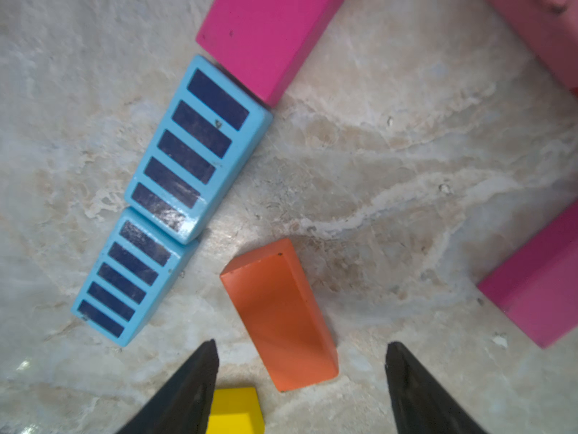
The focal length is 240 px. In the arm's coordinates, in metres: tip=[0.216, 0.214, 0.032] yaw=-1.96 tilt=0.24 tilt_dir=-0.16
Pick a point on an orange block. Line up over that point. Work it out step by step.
Orange block: at (264, 279)
Where the gripper would land: (308, 340)
Error right in the picture ≈ -0.017 m
Error up in the picture ≈ 0.026 m
Picture right, in the arm's axes = (cos(yaw), sin(yaw)) = (cos(-1.96), sin(-1.96)) = (-0.379, -0.925)
Picture up, in the arm's axes = (-sin(yaw), cos(yaw)) = (0.925, -0.379)
Move = error right × picture right + error up × picture up = -0.017 × (-0.379, -0.925) + 0.026 × (0.925, -0.379) = (0.030, 0.006) m
Goal = tip + move = (0.216, 0.214) + (0.030, 0.006) = (0.246, 0.220) m
Distance to move = √(0.030² + 0.006²) = 0.031 m
Lined up to begin with (within 0.02 m)? 0.031 ≥ 0.02, so no
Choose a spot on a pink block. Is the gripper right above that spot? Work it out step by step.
Pink block: at (531, 285)
Where the gripper would land: (308, 340)
Error right in the picture ≈ 0.084 m
Error up in the picture ≈ 0.028 m
Picture right, in the arm's axes = (cos(yaw), sin(yaw)) = (cos(-1.96), sin(-1.96)) = (-0.379, -0.925)
Picture up, in the arm's axes = (-sin(yaw), cos(yaw)) = (0.925, -0.379)
Move = error right × picture right + error up × picture up = 0.084 × (-0.379, -0.925) + 0.028 × (0.925, -0.379) = (-0.006, -0.088) m
Goal = tip + move = (0.216, 0.214) + (-0.006, -0.088) = (0.210, 0.126) m
Distance to move = √((-0.006)² + (-0.088)²) = 0.088 m
Lined up (within 0.02 m)? 0.088 ≥ 0.02, so no
